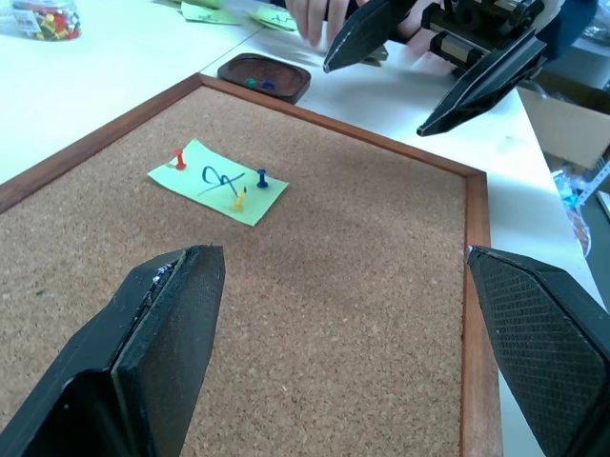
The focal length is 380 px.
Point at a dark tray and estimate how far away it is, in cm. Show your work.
Location: (286, 94)
Edges: (227, 63), (307, 89)
Span in the image = sqrt((307 - 227)^2 + (89 - 63)^2) = 84 px
Real span ≈ 9.1 cm
Distance = focal length * real span / span in the image = 380 * 9.1 / 84 = 41.2 cm
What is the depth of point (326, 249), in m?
0.23
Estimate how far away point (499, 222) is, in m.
0.30
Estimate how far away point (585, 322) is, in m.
0.06
